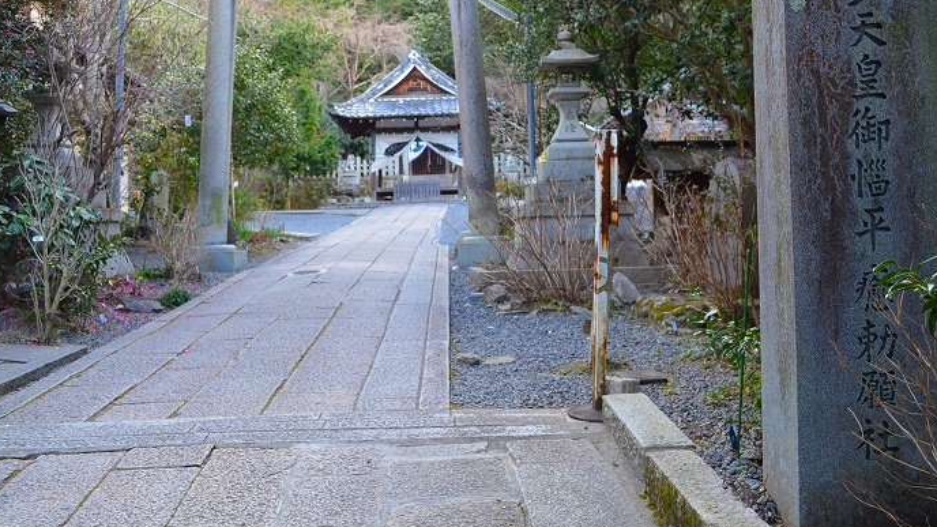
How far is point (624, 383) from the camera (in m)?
4.566
